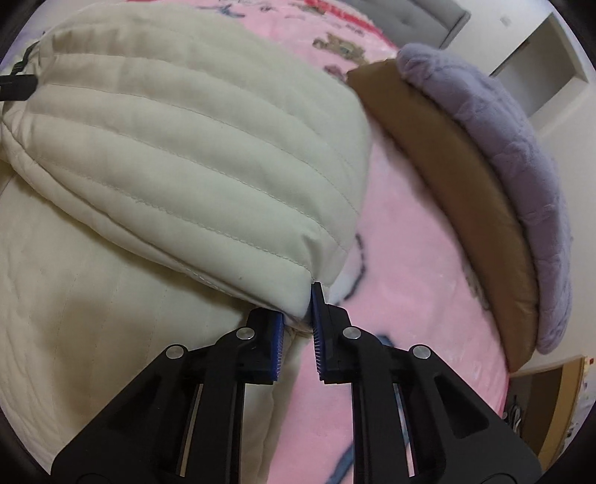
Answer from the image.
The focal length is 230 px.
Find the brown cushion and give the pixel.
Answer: (447, 179)
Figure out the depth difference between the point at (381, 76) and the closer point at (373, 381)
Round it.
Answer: 18 cm
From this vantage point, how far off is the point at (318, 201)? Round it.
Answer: 11 cm
